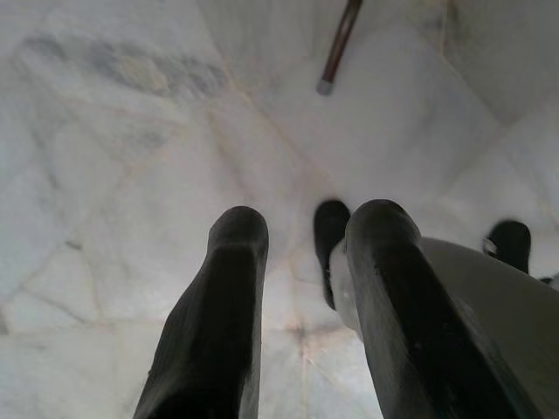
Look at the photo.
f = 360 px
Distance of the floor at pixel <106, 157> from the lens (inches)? 23.8 in
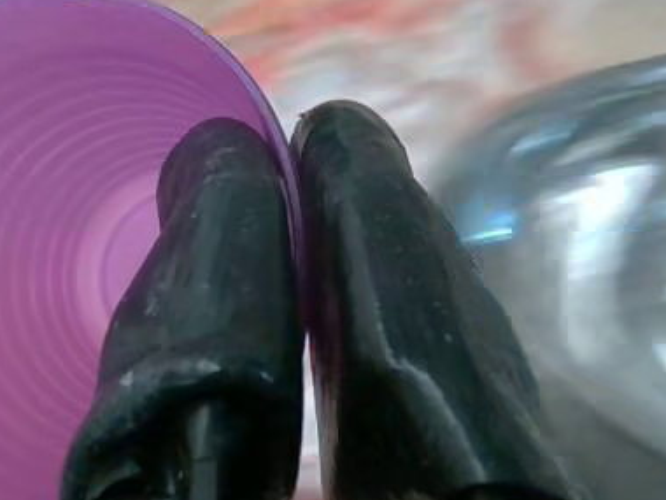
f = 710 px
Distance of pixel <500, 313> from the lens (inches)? 2.7 in
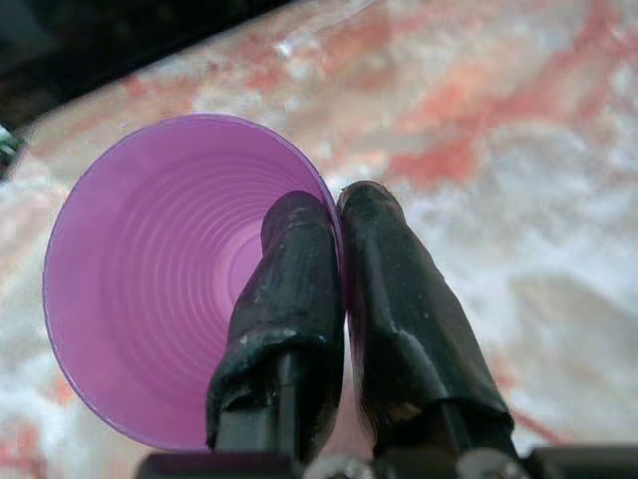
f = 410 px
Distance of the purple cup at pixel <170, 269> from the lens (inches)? 5.3 in
